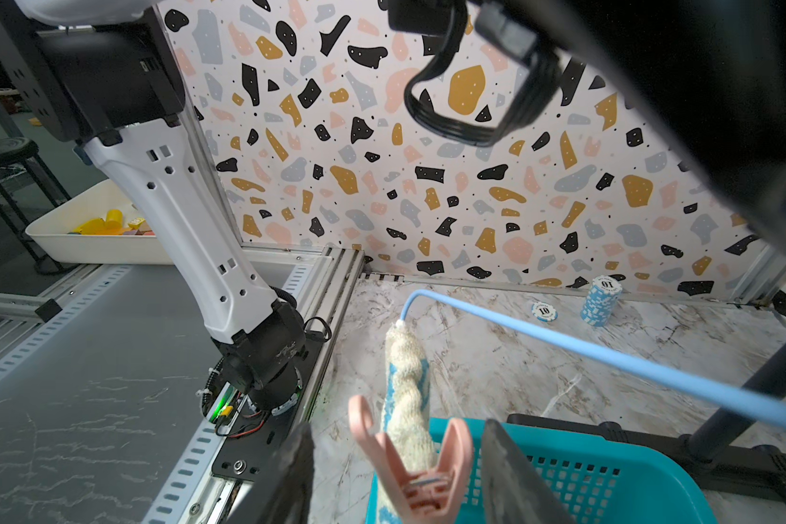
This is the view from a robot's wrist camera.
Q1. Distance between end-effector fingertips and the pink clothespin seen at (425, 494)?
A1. 28 mm

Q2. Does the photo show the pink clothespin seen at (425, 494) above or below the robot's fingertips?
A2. below

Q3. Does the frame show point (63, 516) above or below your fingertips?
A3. below

